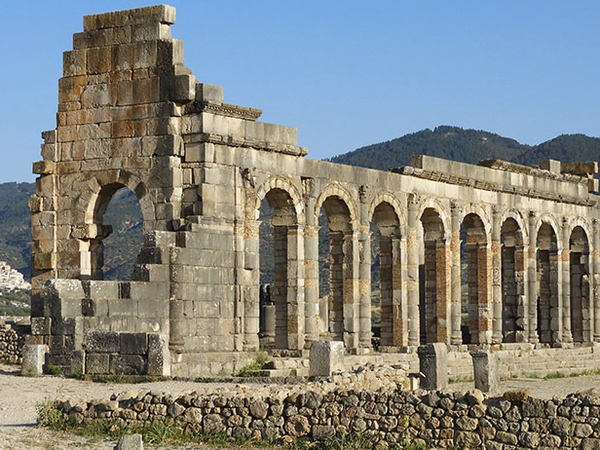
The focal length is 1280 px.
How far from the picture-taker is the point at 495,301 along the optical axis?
118ft

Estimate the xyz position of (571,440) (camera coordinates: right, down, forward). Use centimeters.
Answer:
(277, 220, 1295)

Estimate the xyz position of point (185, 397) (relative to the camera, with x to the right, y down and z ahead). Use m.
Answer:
(-1.35, 2.04, 15.18)

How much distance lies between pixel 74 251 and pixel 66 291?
14.9 feet

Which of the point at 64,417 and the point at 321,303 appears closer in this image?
the point at 64,417

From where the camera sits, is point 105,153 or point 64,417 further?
point 105,153

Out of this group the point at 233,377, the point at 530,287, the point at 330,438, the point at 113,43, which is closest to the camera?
the point at 330,438

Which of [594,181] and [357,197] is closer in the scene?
[357,197]

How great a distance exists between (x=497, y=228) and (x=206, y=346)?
13173mm

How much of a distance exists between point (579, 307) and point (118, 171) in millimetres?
19930

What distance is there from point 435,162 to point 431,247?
248 centimetres

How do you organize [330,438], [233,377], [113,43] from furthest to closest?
[113,43] → [233,377] → [330,438]

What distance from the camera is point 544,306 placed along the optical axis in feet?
132

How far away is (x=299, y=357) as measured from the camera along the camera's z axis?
89.0ft

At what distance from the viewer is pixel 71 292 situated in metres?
23.4

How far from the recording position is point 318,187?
28.7 meters

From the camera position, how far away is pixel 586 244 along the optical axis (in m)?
41.4

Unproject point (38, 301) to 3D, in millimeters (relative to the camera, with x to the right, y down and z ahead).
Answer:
(-4868, 1425, 24036)

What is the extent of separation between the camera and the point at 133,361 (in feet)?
73.4

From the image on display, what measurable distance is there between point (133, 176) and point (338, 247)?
6.30 metres

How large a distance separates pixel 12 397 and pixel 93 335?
3363mm

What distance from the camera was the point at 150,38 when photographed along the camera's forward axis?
26475 millimetres

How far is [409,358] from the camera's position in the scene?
1133 inches
